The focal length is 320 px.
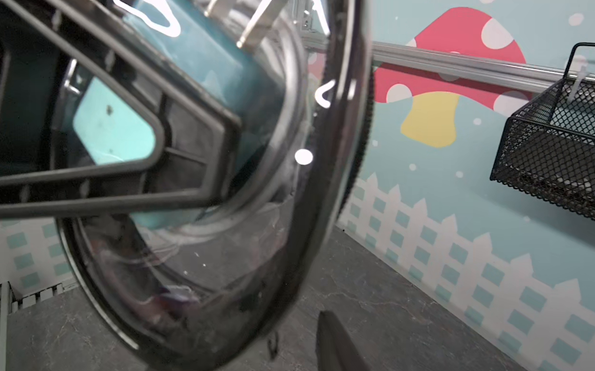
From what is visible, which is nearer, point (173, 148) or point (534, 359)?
point (173, 148)

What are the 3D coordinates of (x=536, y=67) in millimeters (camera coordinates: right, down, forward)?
(334, -160, 501)

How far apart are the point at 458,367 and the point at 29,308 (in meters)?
0.763

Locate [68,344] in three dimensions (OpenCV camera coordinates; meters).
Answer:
(-0.392, 0.252, 0.516)

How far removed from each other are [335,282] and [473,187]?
312 mm

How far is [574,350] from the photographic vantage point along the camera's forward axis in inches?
23.31

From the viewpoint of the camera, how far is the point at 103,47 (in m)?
0.060

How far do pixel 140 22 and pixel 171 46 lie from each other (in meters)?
0.012

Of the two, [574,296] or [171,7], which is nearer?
[171,7]

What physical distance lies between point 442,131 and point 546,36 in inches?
7.75

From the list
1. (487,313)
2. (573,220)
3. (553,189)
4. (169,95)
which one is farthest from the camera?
(487,313)

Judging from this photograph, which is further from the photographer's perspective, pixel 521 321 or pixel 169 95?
pixel 521 321

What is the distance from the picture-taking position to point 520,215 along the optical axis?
0.594 meters

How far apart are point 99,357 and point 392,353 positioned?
1.608 ft

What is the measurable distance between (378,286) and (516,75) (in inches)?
16.91

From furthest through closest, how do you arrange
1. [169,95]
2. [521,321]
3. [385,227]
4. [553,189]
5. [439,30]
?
[385,227] → [521,321] → [439,30] → [553,189] → [169,95]

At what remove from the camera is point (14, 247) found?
1.854 feet

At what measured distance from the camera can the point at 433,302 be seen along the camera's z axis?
0.703 meters

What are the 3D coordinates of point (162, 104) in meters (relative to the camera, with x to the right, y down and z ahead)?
(-0.026, -0.014, 0.057)

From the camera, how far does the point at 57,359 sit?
1.615 feet

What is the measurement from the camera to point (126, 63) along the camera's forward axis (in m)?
0.059

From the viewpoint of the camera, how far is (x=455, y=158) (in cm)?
64.6

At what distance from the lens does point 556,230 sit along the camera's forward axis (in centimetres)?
56.3
